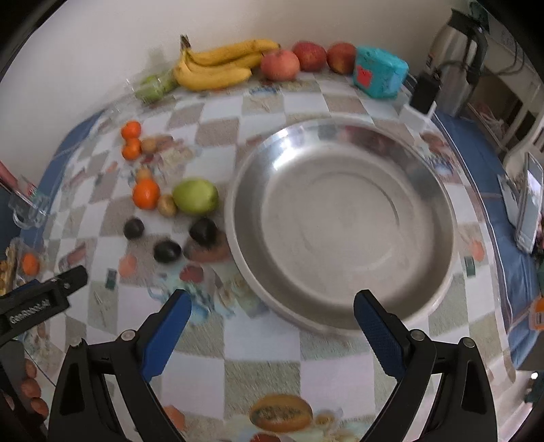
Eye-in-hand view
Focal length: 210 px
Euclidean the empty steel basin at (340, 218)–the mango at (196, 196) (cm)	14.3
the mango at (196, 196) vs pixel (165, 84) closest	mango at (196, 196)
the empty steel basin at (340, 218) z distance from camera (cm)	20.1
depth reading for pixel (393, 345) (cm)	6.3
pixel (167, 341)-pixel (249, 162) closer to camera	pixel (167, 341)
